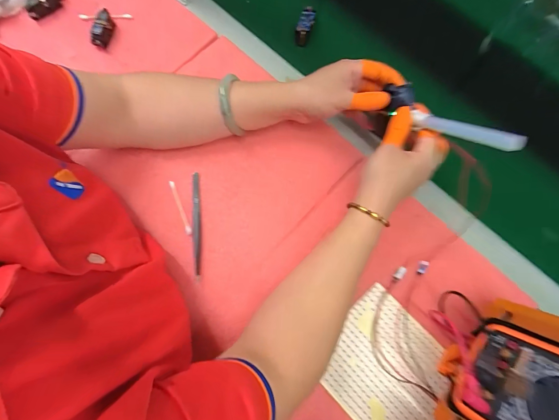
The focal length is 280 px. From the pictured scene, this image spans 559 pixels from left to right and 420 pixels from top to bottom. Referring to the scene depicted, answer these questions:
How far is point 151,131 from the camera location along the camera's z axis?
1.061 feet

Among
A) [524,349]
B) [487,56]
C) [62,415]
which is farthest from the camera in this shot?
[487,56]

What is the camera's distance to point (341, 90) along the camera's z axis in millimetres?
315

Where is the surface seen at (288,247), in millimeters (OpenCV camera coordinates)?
(11, 46, 344)

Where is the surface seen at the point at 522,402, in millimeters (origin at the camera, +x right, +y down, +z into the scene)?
(188, 148, 219)

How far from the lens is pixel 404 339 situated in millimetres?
322

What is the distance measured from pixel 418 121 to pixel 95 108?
0.340m

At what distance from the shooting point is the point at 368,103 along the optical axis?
31.0cm

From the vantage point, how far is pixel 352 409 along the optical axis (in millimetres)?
305

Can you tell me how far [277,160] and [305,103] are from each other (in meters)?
0.081

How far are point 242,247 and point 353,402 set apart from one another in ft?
0.681

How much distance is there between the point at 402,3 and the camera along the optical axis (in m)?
0.451

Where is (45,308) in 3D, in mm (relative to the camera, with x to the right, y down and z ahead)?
(-137, 58, 164)

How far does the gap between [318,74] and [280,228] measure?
186mm

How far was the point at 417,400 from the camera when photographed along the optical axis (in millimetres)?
309

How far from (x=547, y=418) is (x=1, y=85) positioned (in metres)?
0.474

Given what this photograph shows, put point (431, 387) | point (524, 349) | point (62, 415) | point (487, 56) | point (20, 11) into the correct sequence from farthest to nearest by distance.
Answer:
point (487, 56) → point (20, 11) → point (431, 387) → point (524, 349) → point (62, 415)

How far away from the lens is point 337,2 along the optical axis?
1.536 ft

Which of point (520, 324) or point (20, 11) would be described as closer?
point (520, 324)

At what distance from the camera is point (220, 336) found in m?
0.315

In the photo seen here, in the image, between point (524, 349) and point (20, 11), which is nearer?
point (524, 349)

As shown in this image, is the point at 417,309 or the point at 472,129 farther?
the point at 417,309

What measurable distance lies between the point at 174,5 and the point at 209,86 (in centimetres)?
19.5
